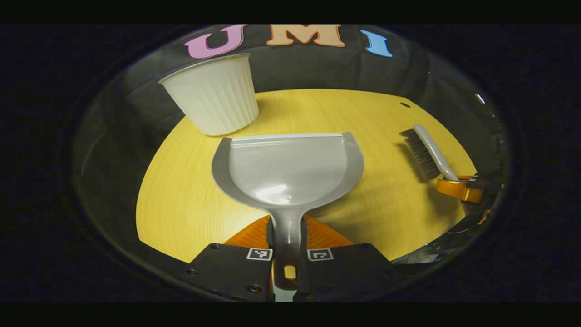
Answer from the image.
- In this picture, how far from the camera is pixel (249, 245)?
a. 175 millimeters
b. 82 millimeters
c. 373 millimeters
d. 38 millimeters
- b
- In this picture, how far from the camera is pixel (216, 252)?
a. 63 millimeters
b. 36 millimeters
c. 21 millimeters
- a
- In this picture, how far from the camera is pixel (266, 232)?
a. 24 millimeters
b. 49 millimeters
c. 206 millimeters
d. 100 millimeters
- d
- In this picture, how far from the camera is pixel (258, 229)?
a. 469 millimeters
b. 285 millimeters
c. 105 millimeters
d. 173 millimeters
- c
- In this picture, how far from the camera is pixel (323, 239)?
a. 49 millimeters
b. 166 millimeters
c. 90 millimeters
- c
